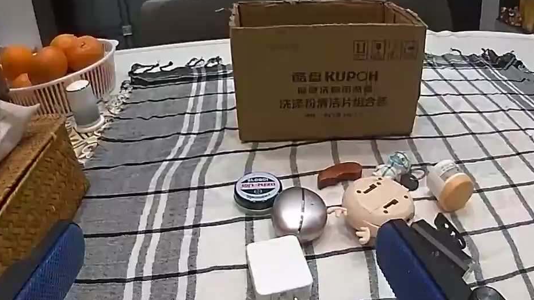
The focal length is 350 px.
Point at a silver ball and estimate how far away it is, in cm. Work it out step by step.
Location: (301, 220)
Opposite edges: (272, 206), (327, 221)
Size in pixels = √((327 − 272)² + (221 − 206)²) = 57 px
Actual size ≈ 5.1 cm
Depth = focal length × actual size ÷ size in pixels = 350 × 5.1 ÷ 57 = 31.3 cm
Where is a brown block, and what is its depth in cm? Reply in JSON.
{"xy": [339, 176], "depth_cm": 36.5}
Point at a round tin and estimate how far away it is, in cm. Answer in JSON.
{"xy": [256, 191], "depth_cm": 34.6}
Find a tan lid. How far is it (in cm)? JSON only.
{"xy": [451, 186], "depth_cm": 29.0}
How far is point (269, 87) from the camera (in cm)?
40.7
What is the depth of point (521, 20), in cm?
201.5
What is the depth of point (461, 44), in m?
0.734
